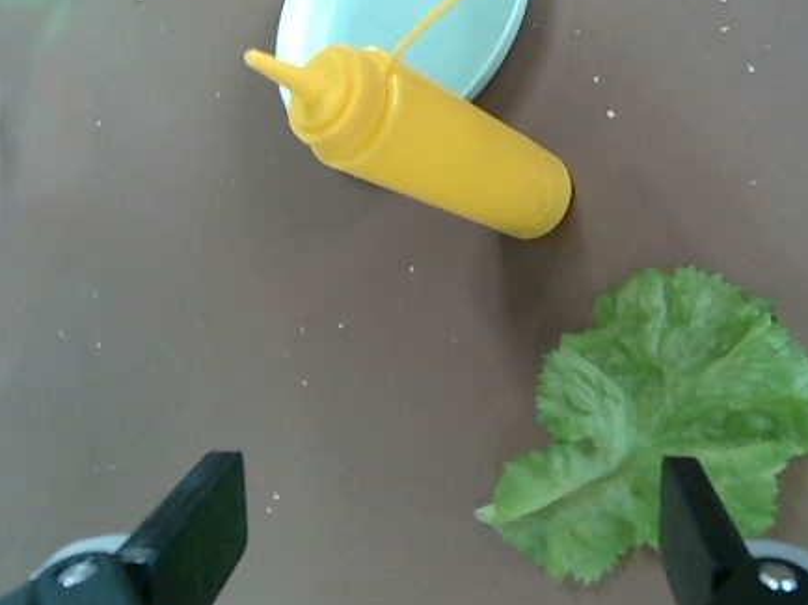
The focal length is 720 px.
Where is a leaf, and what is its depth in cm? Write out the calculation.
Location: (671, 423)
Opposite edges: (575, 579), (746, 297)
Span in the image = sqrt((746 - 575)**2 + (579 - 297)**2) = 330 px
Real span ~ 14.2 cm
Distance = focal length * real span / span in the image = 720 * 14.2 / 330 = 31.0 cm
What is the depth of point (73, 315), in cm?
58.8
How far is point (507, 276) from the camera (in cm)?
37.6
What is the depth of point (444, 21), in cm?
43.9
